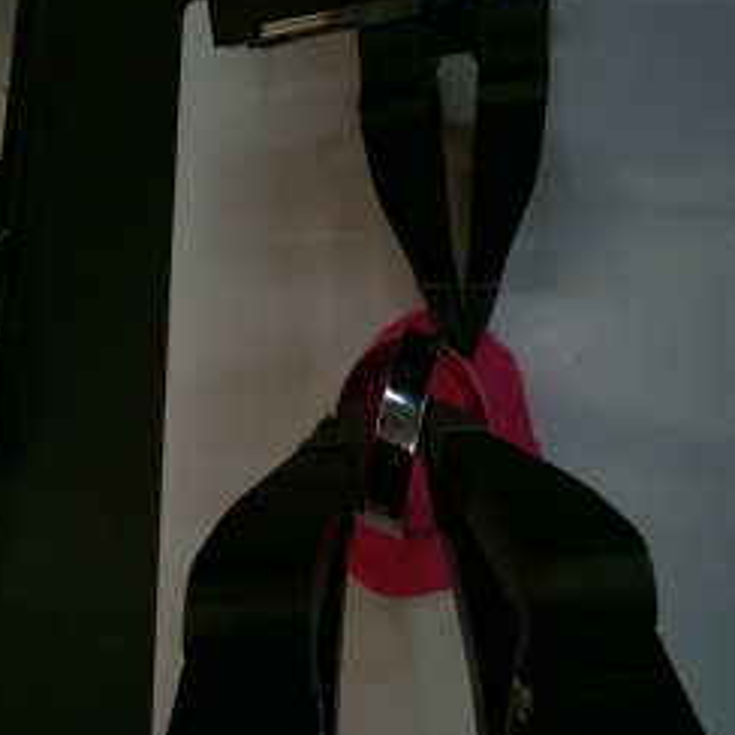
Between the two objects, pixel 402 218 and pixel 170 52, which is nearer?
pixel 402 218

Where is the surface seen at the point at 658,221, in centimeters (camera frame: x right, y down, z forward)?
(12.4, -4.7, 20.0)

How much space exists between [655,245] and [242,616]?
0.20 meters

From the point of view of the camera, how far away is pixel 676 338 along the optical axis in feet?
0.63

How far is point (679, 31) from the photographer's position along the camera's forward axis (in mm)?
209

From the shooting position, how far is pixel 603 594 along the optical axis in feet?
0.23

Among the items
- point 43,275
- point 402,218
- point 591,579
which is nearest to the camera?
point 591,579

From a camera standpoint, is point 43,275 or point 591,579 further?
point 43,275

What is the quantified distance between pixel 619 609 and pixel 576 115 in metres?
0.19

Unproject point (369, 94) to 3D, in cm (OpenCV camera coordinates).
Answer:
(0.0, -6.9, 15.8)

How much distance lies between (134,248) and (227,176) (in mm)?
56

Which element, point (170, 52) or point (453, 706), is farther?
point (170, 52)

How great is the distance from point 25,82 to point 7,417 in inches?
5.60

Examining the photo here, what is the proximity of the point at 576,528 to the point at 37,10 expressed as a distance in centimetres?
34.2

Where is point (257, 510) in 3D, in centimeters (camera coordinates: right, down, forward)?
(-2.0, 2.0, 8.6)

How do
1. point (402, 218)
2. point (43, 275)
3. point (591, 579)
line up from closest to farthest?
point (591, 579)
point (402, 218)
point (43, 275)

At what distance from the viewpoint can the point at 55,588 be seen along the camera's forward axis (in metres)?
0.22

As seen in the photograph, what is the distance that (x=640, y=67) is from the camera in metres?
0.21

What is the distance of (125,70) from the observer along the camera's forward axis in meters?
0.25

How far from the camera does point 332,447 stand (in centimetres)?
11.2

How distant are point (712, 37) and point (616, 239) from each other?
80mm

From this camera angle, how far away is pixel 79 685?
0.21 meters

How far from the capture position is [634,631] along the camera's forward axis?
71 millimetres
